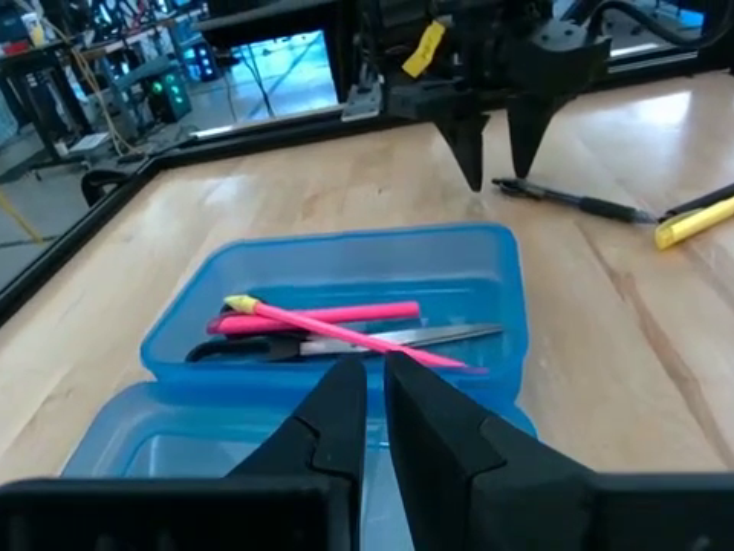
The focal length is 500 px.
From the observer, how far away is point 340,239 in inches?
14.09

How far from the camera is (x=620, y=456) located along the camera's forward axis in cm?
22.5

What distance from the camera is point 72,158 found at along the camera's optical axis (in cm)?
394.3

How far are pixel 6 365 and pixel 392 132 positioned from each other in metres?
0.498

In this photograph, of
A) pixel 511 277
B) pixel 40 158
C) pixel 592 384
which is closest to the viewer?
pixel 592 384

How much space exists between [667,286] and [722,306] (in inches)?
1.14

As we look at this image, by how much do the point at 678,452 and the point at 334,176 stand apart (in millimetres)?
424

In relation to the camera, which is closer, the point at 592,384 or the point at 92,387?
the point at 592,384

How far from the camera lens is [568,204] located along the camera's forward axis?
1.355 ft

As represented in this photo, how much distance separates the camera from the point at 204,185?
624mm

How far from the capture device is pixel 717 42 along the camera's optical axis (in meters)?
0.574

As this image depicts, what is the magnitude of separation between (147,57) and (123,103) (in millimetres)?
587

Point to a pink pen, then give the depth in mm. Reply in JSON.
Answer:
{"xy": [324, 319], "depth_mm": 313}

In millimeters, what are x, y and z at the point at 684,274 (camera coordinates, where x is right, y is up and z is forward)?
(192, 0, 317)

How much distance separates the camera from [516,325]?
0.260 meters

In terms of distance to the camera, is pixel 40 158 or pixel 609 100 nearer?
pixel 609 100

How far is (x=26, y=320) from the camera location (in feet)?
1.374

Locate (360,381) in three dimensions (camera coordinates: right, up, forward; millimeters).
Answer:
(-1, -19, 90)
